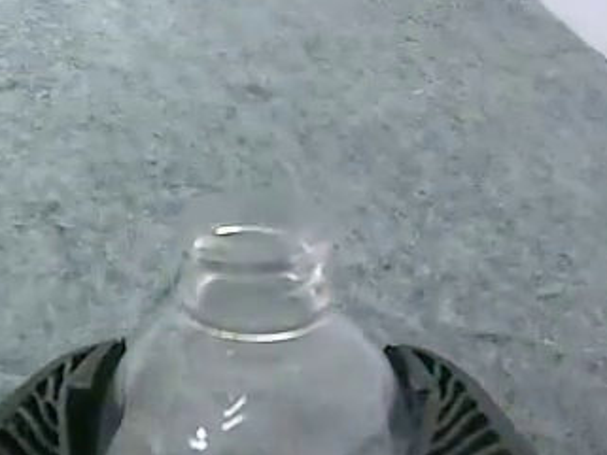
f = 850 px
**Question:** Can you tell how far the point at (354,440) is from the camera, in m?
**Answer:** 0.118 metres

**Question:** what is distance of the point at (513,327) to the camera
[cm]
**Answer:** 31.0 centimetres

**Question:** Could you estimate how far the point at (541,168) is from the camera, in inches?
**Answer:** 14.6 inches

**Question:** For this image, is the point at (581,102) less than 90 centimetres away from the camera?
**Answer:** yep

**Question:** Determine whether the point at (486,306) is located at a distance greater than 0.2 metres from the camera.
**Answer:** yep

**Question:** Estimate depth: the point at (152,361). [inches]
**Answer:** 4.8 inches

